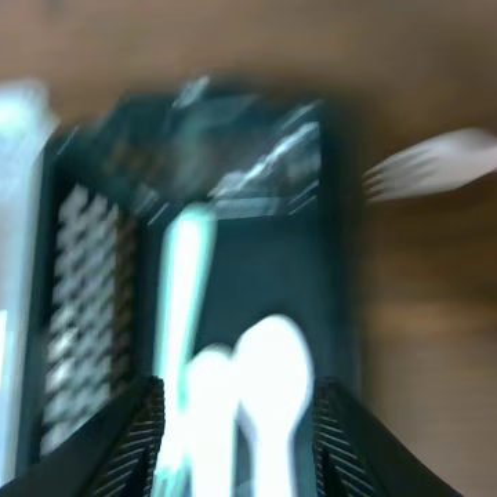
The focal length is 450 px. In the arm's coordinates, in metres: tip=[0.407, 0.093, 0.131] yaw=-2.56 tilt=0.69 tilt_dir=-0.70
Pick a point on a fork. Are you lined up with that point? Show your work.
Fork: at (463, 153)
Spot straight below the gripper: (297, 378)
Gap right in the image ≈ 0.088 m
Gap up in the image ≈ 0.113 m
Image right, in the arm's axes = (cos(yaw), sin(yaw)) = (cos(-2.56), sin(-2.56)) = (-0.836, -0.549)
Image up, in the arm's axes = (-sin(yaw), cos(yaw)) = (0.549, -0.836)
Move = gap right × image right + gap up × image up = 0.088 × (-0.836, -0.549) + 0.113 × (0.549, -0.836) = (-0.012, -0.143) m
New position = tip + move = (0.407, 0.093) + (-0.012, -0.143) = (0.395, -0.050) m
Length of the move = √((-0.012)² + (-0.143)²) = 0.144 m
Lined up (within 0.02 m)? 0.144 ≥ 0.02, so no
